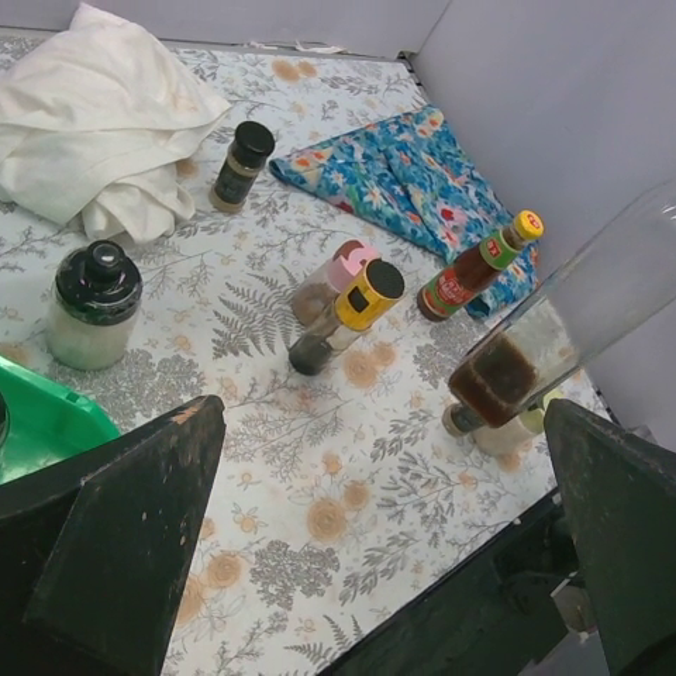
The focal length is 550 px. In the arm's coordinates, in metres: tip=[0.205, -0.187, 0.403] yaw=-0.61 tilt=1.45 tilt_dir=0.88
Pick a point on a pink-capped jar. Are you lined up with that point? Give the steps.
Pink-capped jar: pixel (335, 273)
Where the gripper would land if it went straight down: (127, 583)
Offset right in the image ≈ 0.109 m
Offset up in the image ≈ 0.279 m
Image right, in the arm's axes = (cos(yaw), sin(yaw)) = (cos(-0.61), sin(-0.61)) = (0.820, -0.573)
Image up, in the arm's axes = (-sin(yaw), cos(yaw)) = (0.573, 0.820)
Move = offset right × image right + offset up × image up = 0.109 × (0.820, -0.573) + 0.279 × (0.573, 0.820) = (0.249, 0.166) m
New position = tip + move = (0.205, -0.187) + (0.249, 0.166) = (0.454, -0.021) m
Length of the move = √(0.249² + 0.166²) = 0.299 m
Lined up (within 0.02 m)? 0.299 ≥ 0.02, so no
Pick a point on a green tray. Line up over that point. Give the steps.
Green tray: pixel (57, 423)
Where the gripper would land if it went straight down: (127, 583)
Offset right in the image ≈ -0.081 m
Offset up in the image ≈ 0.101 m
Image right, in the arm's axes = (cos(yaw), sin(yaw)) = (cos(-0.61), sin(-0.61)) = (0.820, -0.573)
Image up, in the arm's axes = (-sin(yaw), cos(yaw)) = (0.573, 0.820)
Move = offset right × image right + offset up × image up = -0.081 × (0.820, -0.573) + 0.101 × (0.573, 0.820) = (-0.009, 0.129) m
New position = tip + move = (0.205, -0.187) + (-0.009, 0.129) = (0.196, -0.058) m
Length of the move = √((-0.009)² + 0.129²) = 0.129 m
Already lined up (within 0.02 m)? 0.129 ≥ 0.02, so no
